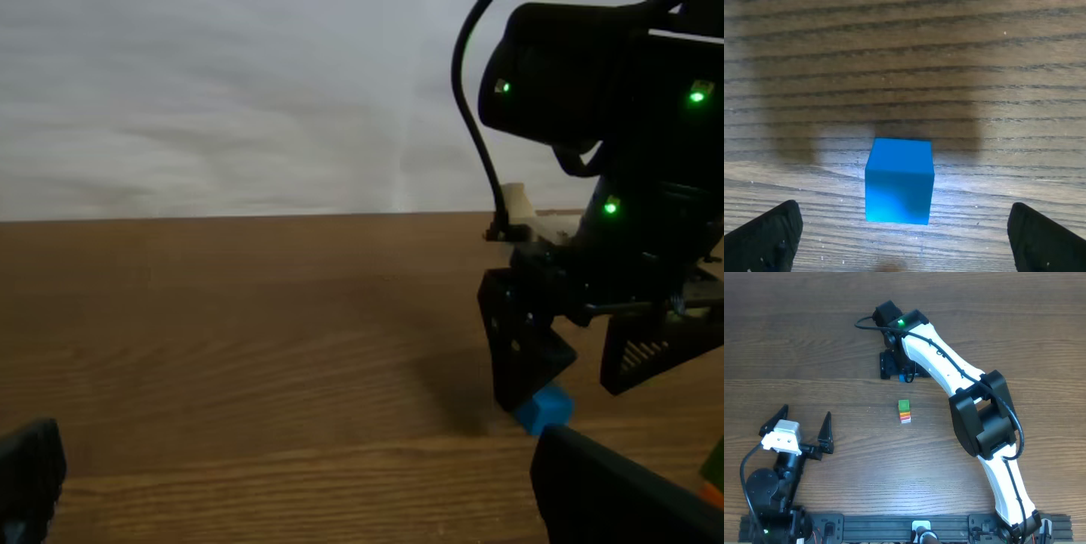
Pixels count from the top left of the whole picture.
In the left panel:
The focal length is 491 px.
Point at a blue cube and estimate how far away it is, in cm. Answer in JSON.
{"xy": [545, 408], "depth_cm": 33.1}
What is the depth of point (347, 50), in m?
0.563
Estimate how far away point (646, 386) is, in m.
0.389
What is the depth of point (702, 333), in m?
0.259
